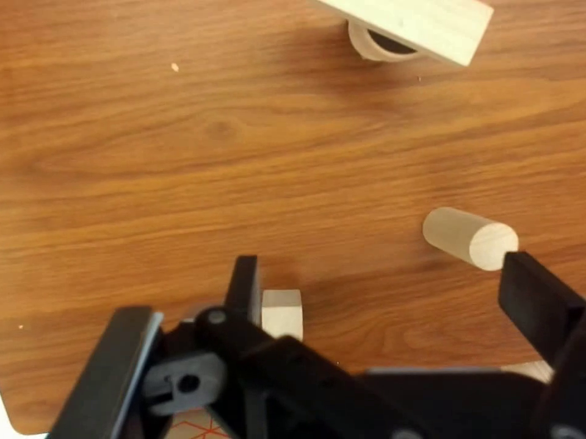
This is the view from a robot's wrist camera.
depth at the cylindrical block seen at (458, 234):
11.5 in
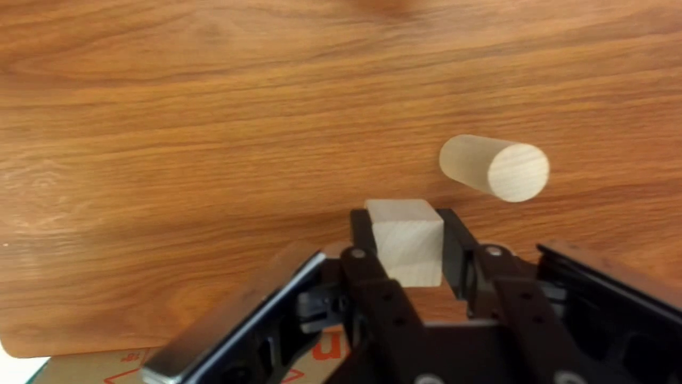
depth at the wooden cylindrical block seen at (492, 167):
7.9 in
